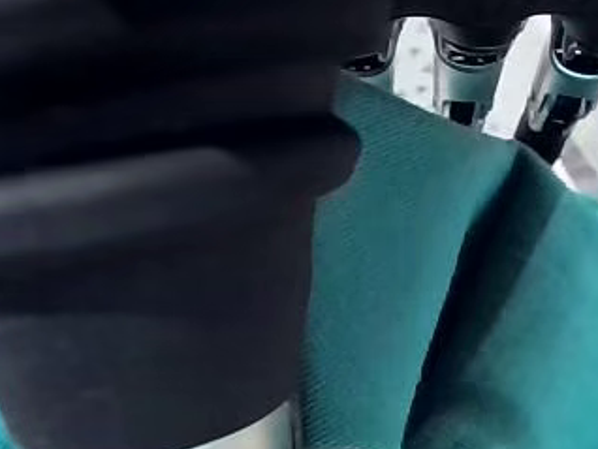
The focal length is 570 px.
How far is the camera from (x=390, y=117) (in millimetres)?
98

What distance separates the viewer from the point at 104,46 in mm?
45

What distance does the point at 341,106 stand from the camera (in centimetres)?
9.4

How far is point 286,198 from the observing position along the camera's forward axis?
0.167ft

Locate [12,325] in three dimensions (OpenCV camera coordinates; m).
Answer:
(-0.025, 0.009, 0.053)

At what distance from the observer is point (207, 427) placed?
0.189ft

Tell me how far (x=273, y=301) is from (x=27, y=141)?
0.024 metres

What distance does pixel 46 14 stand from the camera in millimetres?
43

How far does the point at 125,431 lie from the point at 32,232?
0.87 inches

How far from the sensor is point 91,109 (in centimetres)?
4.8

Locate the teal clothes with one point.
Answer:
(499, 356)

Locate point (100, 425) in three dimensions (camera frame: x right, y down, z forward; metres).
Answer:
(-0.019, 0.020, 0.057)

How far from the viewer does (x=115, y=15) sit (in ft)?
0.143
